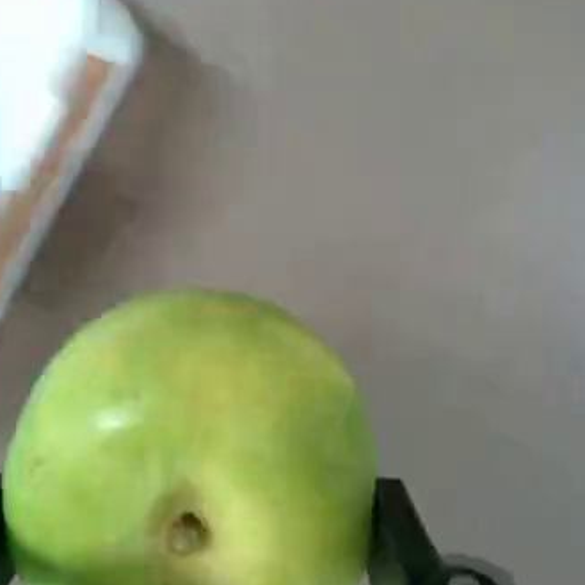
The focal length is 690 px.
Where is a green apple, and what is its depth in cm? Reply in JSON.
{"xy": [191, 461], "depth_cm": 11.8}
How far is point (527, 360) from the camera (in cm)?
33.2
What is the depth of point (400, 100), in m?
0.315
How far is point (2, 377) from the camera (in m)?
0.363
